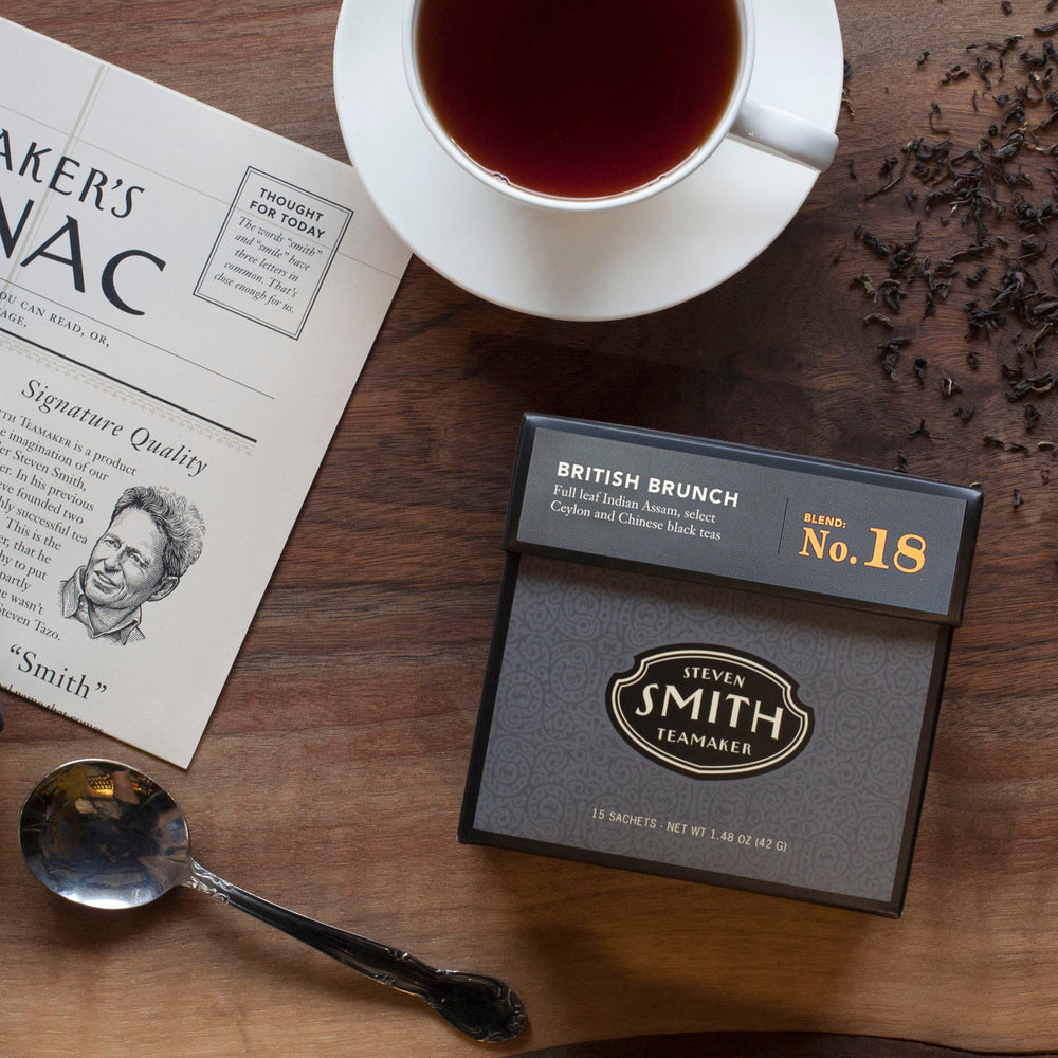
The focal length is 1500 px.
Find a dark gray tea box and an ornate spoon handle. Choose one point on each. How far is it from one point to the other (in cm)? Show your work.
Dark gray tea box: pixel (717, 661), depth: about 39.9 cm
Ornate spoon handle: pixel (386, 965), depth: about 43.5 cm
Gap across the image: about 12.9 cm
Depth gap = 43.5 - 39.9 = 3.6 cm
Total distance = sqrt(gap across the image^2 + depth gap^2) = sqrt(12.9^2 + 3.6^2) = 13.4 cm
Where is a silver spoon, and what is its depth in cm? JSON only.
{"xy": [154, 857], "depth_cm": 44.1}
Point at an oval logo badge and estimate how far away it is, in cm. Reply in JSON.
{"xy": [710, 712], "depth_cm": 39.7}
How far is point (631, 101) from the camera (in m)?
0.40
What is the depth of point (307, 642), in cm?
44.8
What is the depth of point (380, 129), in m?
0.41
